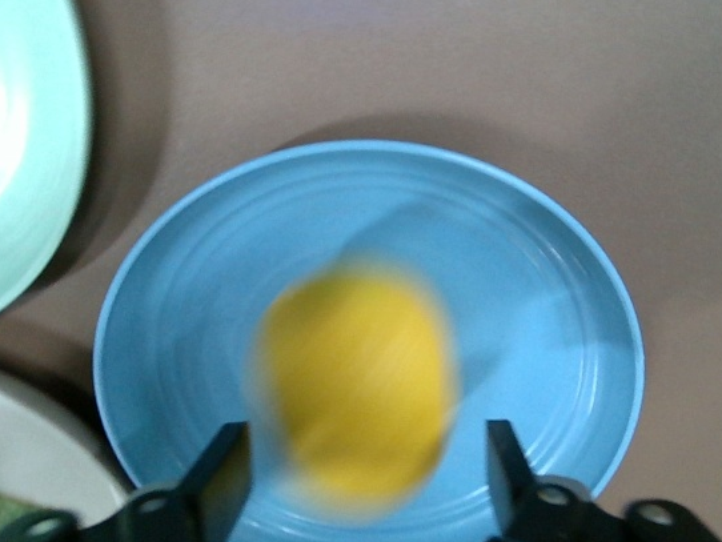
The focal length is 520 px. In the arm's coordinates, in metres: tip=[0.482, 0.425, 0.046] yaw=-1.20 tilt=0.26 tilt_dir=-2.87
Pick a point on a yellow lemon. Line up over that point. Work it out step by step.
Yellow lemon: pixel (357, 382)
Where the gripper would land: (376, 368)
Error right in the image ≈ -0.007 m
Error up in the image ≈ -0.007 m
Image right, in the arm's axes = (cos(yaw), sin(yaw)) = (cos(-1.20), sin(-1.20)) = (0.362, -0.932)
Image up, in the arm's axes = (-sin(yaw), cos(yaw)) = (0.932, 0.362)
Move = error right · image right + error up · image up = -0.007 · (0.362, -0.932) + (-0.007) · (0.932, 0.362) = (-0.009, 0.004) m
Goal = tip + move = (0.482, 0.425) + (-0.009, 0.004) = (0.473, 0.429) m
Distance to move = √((-0.009)² + 0.004²) = 0.010 m
Already lined up (within 0.02 m)? 0.010 < 0.02, so yes
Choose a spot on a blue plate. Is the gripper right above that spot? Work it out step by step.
Blue plate: pixel (546, 329)
Where the gripper would land: (376, 368)
Error right in the image ≈ 0.066 m
Error up in the image ≈ 0.014 m
Image right, in the arm's axes = (cos(yaw), sin(yaw)) = (cos(-1.20), sin(-1.20)) = (0.362, -0.932)
Image up, in the arm's axes = (-sin(yaw), cos(yaw)) = (0.932, 0.362)
Move = error right · image right + error up · image up = 0.066 · (0.362, -0.932) + 0.014 · (0.932, 0.362) = (0.037, -0.056) m
Goal = tip + move = (0.482, 0.425) + (0.037, -0.056) = (0.519, 0.369) m
Distance to move = √(0.037² + (-0.056)²) = 0.067 m
Lined up (within 0.02 m)? 0.067 ≥ 0.02, so no
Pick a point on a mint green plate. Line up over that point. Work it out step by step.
Mint green plate: pixel (20, 128)
Where the gripper would land: (376, 368)
Error right in the image ≈ -0.118 m
Error up in the image ≈ 0.091 m
Image right, in the arm's axes = (cos(yaw), sin(yaw)) = (cos(-1.20), sin(-1.20)) = (0.362, -0.932)
Image up, in the arm's axes = (-sin(yaw), cos(yaw)) = (0.932, 0.362)
Move = error right · image right + error up · image up = -0.118 · (0.362, -0.932) + 0.091 · (0.932, 0.362) = (0.042, 0.143) m
Goal = tip + move = (0.482, 0.425) + (0.042, 0.143) = (0.524, 0.568) m
Distance to move = √(0.042² + 0.143²) = 0.149 m
Already lined up (within 0.02 m)? 0.149 ≥ 0.02, so no
